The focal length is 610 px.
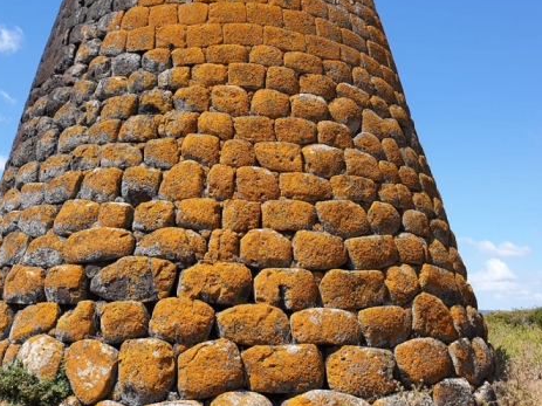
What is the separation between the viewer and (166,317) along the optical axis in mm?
3718

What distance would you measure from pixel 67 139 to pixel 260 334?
84.8 inches

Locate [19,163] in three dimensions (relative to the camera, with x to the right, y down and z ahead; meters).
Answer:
(-2.12, -0.33, 4.99)

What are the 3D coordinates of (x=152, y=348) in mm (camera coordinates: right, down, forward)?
(-710, 870, 3645)

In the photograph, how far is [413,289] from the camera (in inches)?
171

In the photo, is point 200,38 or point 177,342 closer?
point 177,342

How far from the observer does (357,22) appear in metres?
5.37

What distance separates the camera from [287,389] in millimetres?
3688

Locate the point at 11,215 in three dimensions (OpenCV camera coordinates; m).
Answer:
(-2.03, 0.10, 4.63)

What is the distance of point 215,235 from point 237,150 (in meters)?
0.65

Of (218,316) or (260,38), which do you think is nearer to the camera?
(218,316)

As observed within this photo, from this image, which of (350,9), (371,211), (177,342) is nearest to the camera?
(177,342)

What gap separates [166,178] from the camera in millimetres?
4135

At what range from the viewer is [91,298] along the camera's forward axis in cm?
393

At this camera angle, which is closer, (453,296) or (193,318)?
(193,318)

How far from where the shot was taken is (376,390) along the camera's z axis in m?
3.86

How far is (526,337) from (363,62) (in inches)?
167

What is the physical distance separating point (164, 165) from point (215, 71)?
84 cm

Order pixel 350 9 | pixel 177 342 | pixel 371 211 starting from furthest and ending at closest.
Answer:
pixel 350 9 > pixel 371 211 > pixel 177 342

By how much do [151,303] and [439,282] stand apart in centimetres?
212

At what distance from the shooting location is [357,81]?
5040 mm

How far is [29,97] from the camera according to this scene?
17.6 feet

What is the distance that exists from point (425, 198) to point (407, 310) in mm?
1154
